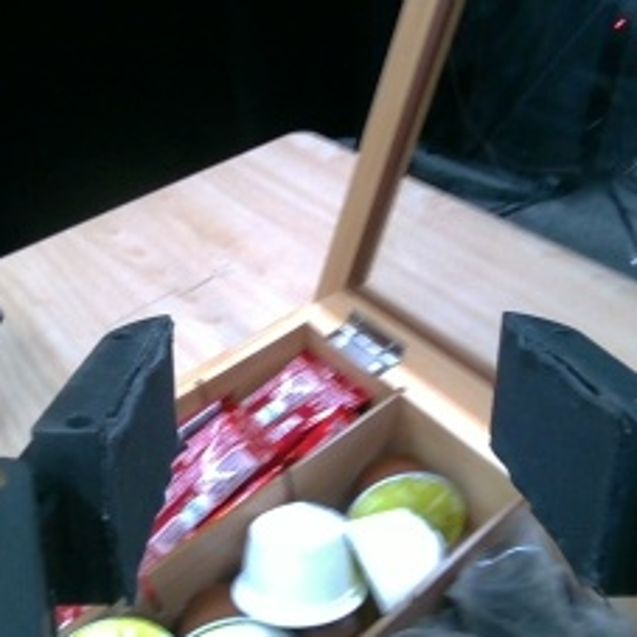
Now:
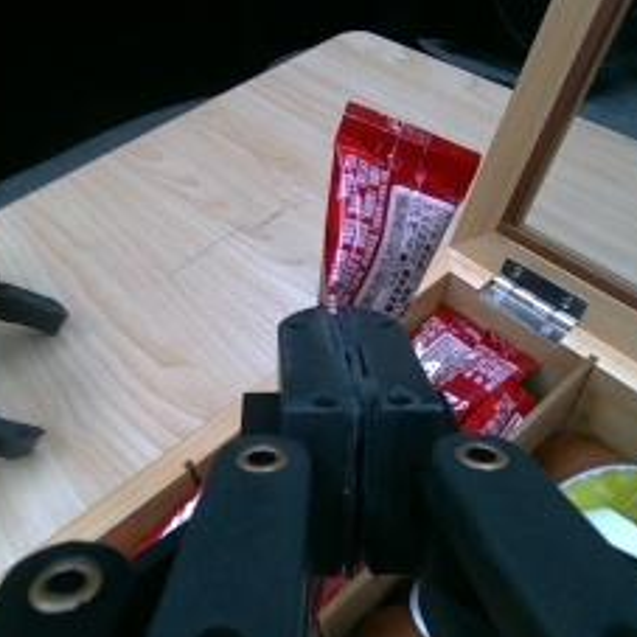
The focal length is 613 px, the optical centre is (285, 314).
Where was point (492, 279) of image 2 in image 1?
[339, 327]
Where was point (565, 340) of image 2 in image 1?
[384, 376]
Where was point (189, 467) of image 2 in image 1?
hidden
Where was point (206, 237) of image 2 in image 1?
[142, 297]
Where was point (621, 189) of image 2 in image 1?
[500, 268]
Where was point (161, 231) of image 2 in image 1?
[106, 292]
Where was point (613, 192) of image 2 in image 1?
[490, 269]
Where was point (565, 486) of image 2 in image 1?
[370, 488]
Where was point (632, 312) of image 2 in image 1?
[434, 352]
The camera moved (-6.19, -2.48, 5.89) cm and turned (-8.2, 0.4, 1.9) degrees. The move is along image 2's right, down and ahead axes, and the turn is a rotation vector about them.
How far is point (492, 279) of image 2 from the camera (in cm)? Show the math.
Match in image 1: (339, 327)
Lens distortion: small
Without the rotation = (339, 327) rotated by (8.2, -0.4, -1.9) degrees = (334, 237)
Shift in x = 334 - 492 = -158 px
Pixels from centre = 334 - 285 = 49 px
Depth = (focal length * move right - pixels from centre * move ahead) / shift = (613 * (-6.19) - 49 * 5.89) / (-158) = (-3794.47 - 288.61) / (-158) = -4083.08 / (-158) = 25.8 cm
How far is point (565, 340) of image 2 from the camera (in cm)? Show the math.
Match in image 1: (384, 376)
Lens distortion: small
Without the rotation = (384, 376) rotated by (8.2, -0.4, -1.9) degrees = (380, 285)
Shift in x = 380 - 565 = -185 px
Pixels from centre = 380 - 285 = 95 px
Depth = (focal length * move right - pixels from centre * move ahead) / shift = (613 * (-6.19) - 95 * 5.89) / (-185) = (-3794.47 - 559.55) / (-185) = -4354.02 / (-185) = 23.5 cm
